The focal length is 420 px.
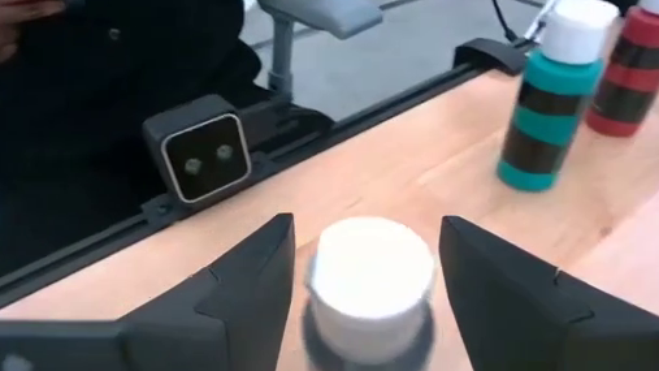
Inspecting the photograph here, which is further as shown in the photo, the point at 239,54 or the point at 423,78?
the point at 423,78

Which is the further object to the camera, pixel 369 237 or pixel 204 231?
pixel 204 231

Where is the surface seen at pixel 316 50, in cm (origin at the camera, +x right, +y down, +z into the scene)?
(-6.4, -67.3, 209.1)

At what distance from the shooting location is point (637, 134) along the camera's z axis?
0.899 ft

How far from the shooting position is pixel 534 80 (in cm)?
20.4

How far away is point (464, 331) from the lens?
0.09 m

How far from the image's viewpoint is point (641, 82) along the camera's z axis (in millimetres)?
246

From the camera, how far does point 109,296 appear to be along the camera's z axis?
0.674 feet

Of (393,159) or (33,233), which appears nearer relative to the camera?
(393,159)

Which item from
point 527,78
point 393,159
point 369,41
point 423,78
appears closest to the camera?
point 527,78

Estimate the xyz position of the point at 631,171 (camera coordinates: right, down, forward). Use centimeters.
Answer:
(18.1, -0.9, 24.9)

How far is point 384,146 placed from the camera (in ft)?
0.91

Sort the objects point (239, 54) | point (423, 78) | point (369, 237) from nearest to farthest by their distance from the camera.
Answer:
1. point (369, 237)
2. point (239, 54)
3. point (423, 78)

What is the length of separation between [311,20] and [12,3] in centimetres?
36.8

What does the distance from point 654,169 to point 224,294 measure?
0.921ft

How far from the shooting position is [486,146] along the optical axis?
273mm

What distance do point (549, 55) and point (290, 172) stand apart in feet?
0.51

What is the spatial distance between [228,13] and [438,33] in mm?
1782

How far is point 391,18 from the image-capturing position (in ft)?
7.66

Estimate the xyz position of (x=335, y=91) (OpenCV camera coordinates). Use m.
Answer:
(0.028, -0.395, 1.774)

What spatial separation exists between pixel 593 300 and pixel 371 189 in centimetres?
18.9

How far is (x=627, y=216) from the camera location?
8.78 inches

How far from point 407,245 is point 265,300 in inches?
1.34
